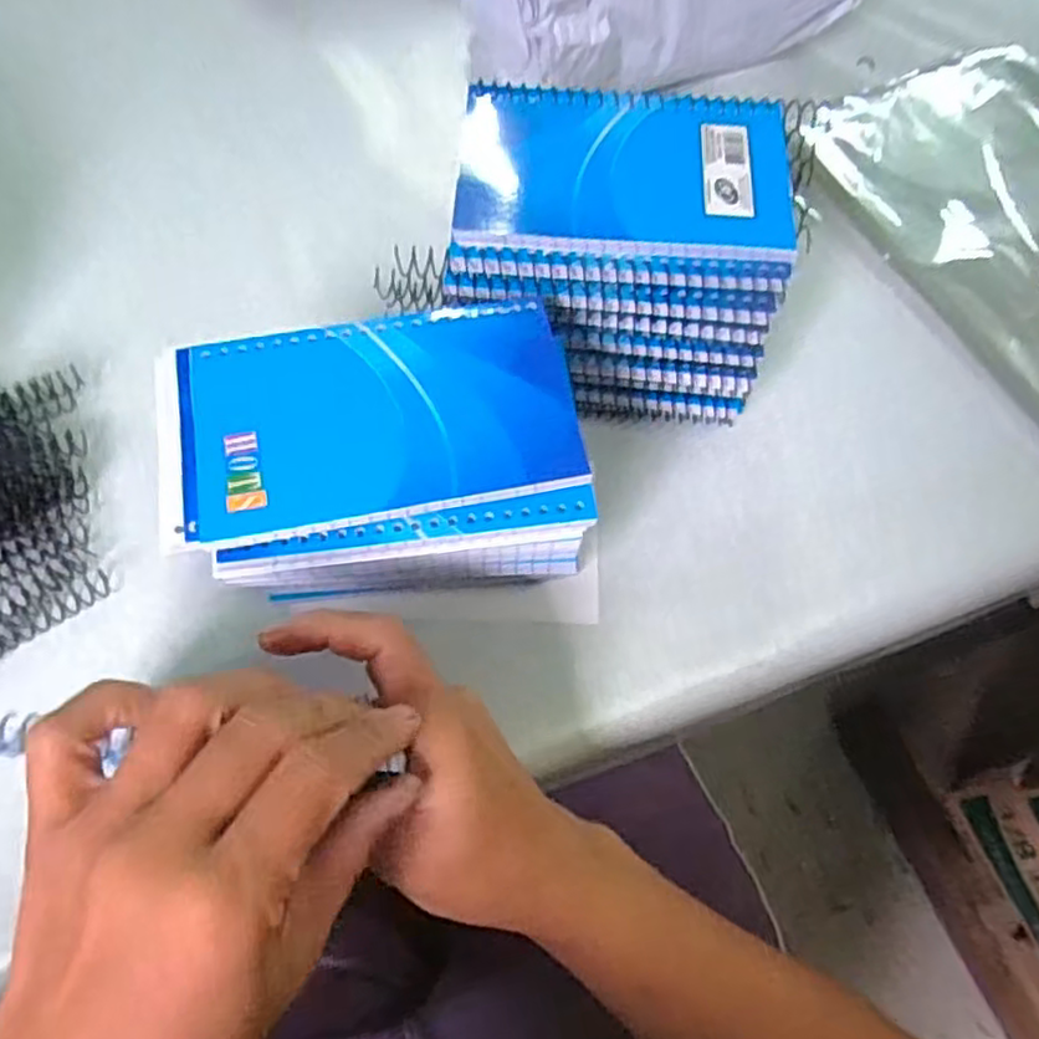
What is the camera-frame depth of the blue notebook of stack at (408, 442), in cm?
29.0
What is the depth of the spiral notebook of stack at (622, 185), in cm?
32.9
